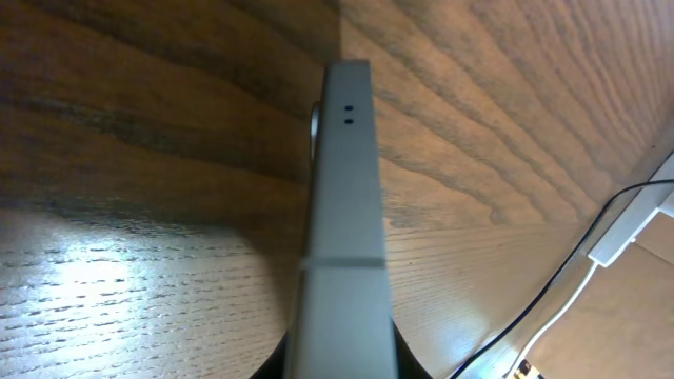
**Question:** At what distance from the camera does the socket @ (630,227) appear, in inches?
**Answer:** 18 in.

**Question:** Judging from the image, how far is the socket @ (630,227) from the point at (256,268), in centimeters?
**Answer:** 54 cm.

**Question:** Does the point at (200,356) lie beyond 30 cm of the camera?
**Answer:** No.

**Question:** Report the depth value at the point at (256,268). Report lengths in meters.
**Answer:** 0.10 m.

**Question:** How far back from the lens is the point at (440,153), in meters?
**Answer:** 0.12 m.

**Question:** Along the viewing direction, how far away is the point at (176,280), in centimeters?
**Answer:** 8 cm.

